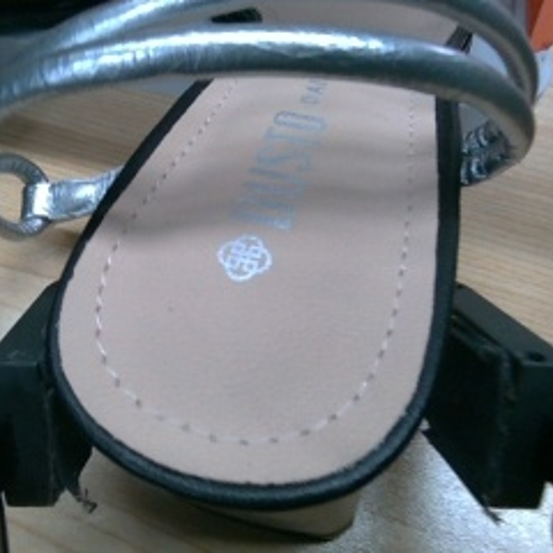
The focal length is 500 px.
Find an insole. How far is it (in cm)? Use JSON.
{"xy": [245, 321], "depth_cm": 6.0}
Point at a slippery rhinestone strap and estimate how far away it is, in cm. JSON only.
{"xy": [107, 49], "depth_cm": 5.2}
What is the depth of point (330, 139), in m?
0.075
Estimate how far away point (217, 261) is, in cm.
6.5
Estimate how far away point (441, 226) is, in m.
0.065
